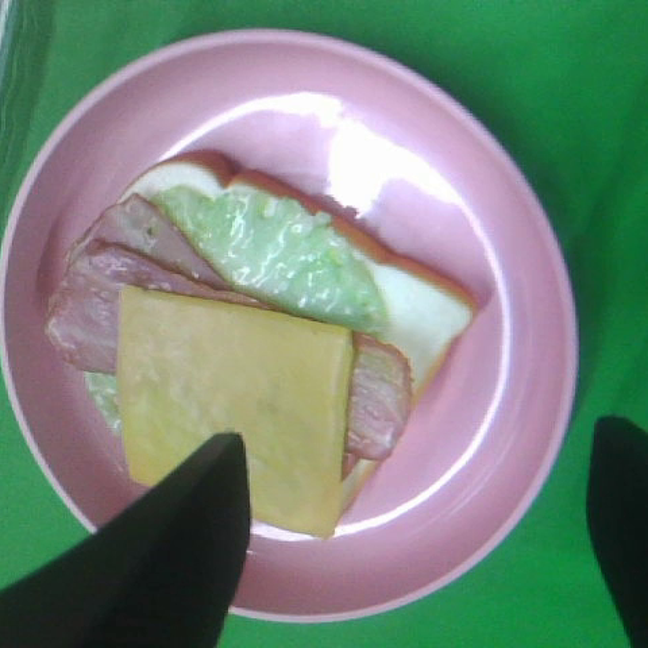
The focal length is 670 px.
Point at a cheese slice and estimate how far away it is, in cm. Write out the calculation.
Position in the image: (208, 367)
Opposite edges: (119, 393), (344, 431)
Apparent size = √((344 - 119)² + (431 - 393)²) = 228 px
Physical size ≈ 8.5 cm
Depth = focal length · physical size / apparent size = 670 · 8.5 / 228 = 25.0 cm
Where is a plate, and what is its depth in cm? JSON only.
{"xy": [309, 108], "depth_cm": 24.0}
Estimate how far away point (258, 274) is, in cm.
23.4
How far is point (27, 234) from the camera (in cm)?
24.4
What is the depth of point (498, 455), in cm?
24.7
